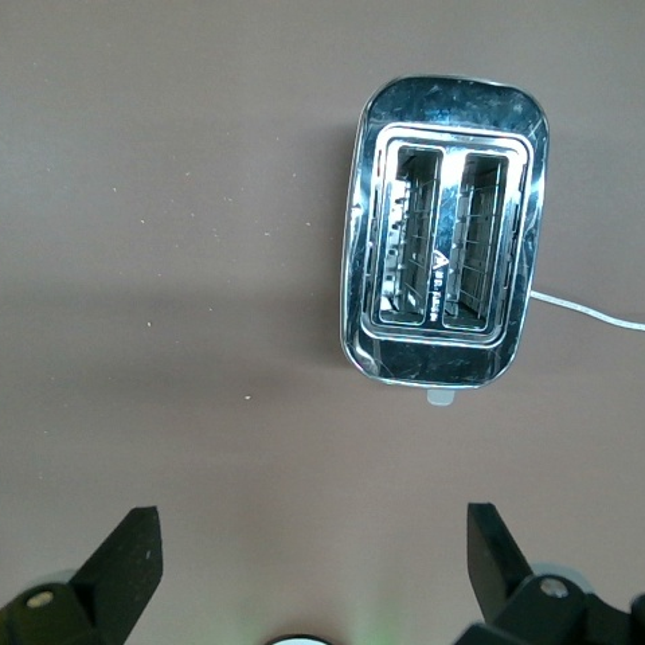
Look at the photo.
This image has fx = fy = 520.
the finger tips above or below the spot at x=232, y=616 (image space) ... Above
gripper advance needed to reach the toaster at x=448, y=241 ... 267 mm
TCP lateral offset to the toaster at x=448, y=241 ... Right by 93 mm
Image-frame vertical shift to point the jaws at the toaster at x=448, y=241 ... Up
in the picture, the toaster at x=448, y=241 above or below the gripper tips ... Above
